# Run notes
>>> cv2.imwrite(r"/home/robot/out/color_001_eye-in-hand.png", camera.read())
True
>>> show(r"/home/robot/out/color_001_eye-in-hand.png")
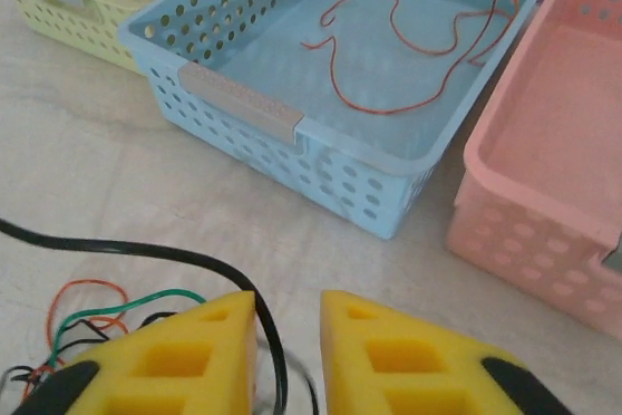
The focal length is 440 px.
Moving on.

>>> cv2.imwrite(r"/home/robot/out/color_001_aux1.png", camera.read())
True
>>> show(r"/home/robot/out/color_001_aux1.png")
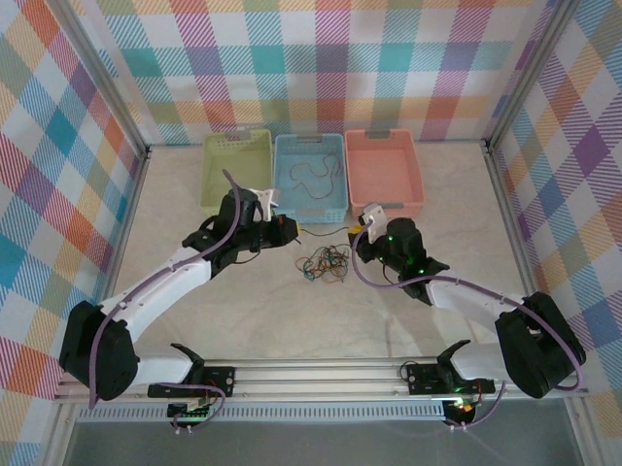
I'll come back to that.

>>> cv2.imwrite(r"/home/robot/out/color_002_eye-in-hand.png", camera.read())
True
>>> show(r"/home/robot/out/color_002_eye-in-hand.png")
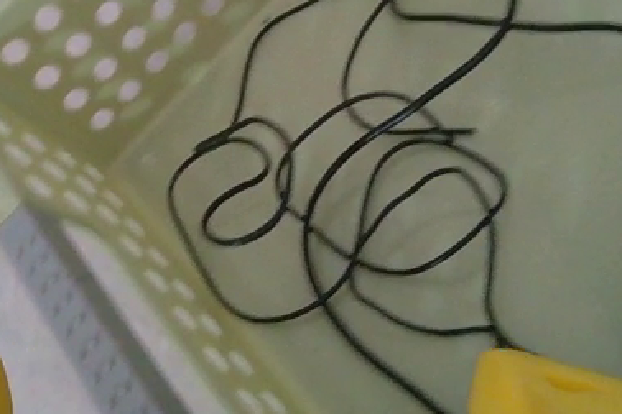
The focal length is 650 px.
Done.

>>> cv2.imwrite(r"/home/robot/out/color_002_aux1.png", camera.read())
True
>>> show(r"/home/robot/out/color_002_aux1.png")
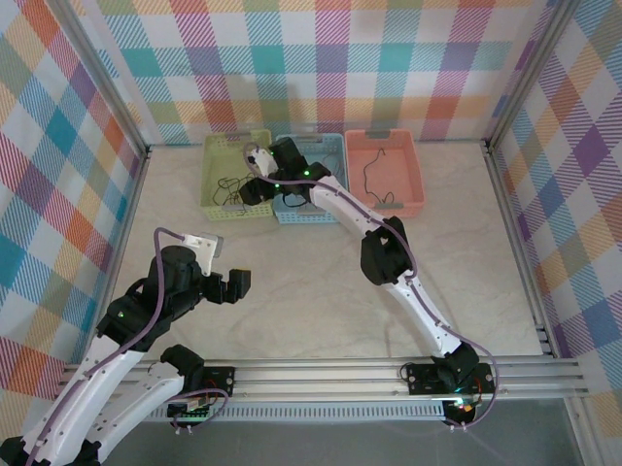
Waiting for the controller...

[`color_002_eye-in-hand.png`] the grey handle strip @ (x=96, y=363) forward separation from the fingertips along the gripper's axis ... 0.03 m.
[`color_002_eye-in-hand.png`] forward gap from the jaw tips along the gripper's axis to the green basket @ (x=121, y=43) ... 0.15 m.
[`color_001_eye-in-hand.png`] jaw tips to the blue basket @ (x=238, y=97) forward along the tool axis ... 0.15 m.
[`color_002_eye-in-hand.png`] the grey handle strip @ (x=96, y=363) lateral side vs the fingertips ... Left.
